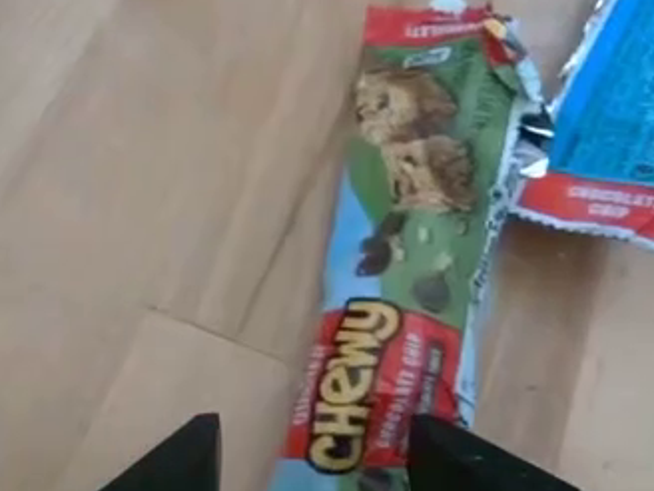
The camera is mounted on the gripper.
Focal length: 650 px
If you traced a finger across the picture starting from its left side, would it hit the light blue bar seen at (651, 86) after the red-and-green granola bar seen at (397, 336)? yes
From the camera's view, the light blue bar seen at (651, 86) is not on which side of the red-and-green granola bar seen at (397, 336): right or left? left
